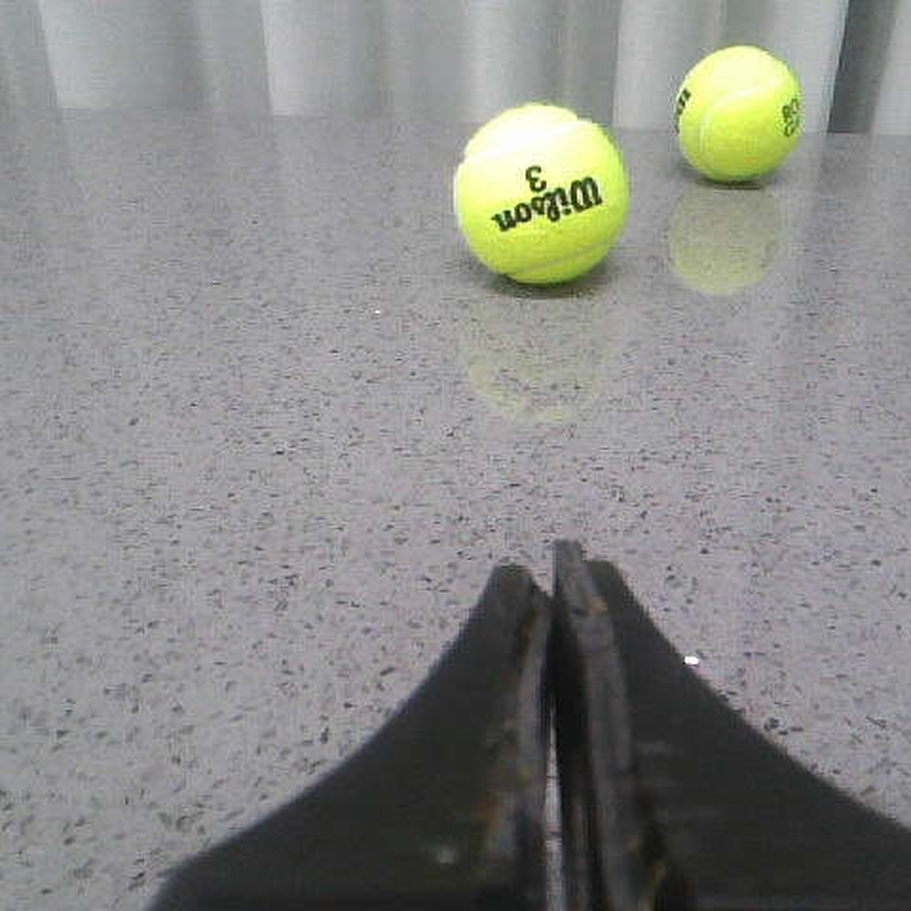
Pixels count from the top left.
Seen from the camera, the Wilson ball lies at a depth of 34 centimetres.
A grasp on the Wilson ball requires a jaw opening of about 7 centimetres.
